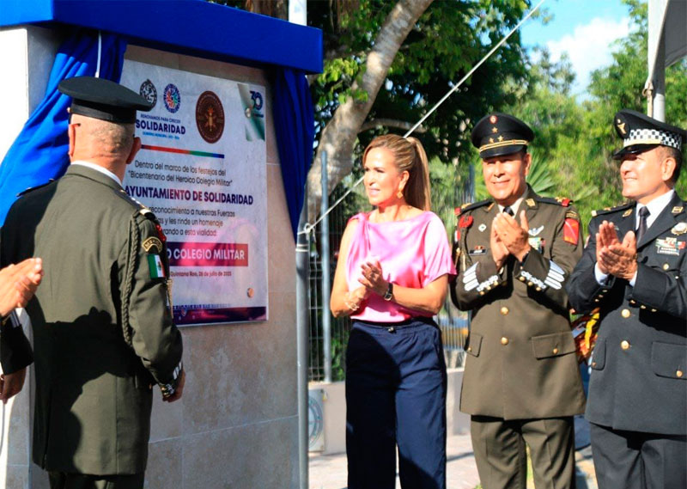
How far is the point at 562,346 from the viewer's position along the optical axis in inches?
185

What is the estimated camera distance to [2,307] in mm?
3266

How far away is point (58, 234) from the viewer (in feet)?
11.6

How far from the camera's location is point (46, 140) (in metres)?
4.61

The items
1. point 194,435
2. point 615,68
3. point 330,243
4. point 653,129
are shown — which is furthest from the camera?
point 615,68

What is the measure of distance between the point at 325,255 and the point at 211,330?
4.31 m

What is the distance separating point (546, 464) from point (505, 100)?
1233cm

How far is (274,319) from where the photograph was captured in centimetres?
610

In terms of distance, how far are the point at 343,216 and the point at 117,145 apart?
6.65 meters

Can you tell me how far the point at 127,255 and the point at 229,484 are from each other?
8.67ft

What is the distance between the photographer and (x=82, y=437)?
3.48 m

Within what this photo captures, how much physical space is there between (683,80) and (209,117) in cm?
1633

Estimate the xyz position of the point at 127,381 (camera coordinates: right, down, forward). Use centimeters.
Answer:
(-77, 49, 353)

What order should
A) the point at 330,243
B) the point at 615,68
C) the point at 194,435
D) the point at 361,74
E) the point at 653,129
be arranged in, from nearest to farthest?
the point at 653,129 < the point at 194,435 < the point at 330,243 < the point at 361,74 < the point at 615,68

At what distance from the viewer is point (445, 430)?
488 cm

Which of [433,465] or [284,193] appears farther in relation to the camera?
[284,193]

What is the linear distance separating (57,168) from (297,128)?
76.4 inches

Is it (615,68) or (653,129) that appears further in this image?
(615,68)

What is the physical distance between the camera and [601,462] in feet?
14.6

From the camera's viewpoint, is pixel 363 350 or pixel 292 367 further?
pixel 292 367

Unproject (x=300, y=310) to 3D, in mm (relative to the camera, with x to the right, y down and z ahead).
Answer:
(-302, 469, 7039)

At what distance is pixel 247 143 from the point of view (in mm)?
5953

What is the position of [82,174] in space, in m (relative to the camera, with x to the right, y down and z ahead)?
(-0.94, -0.25, 3.58)
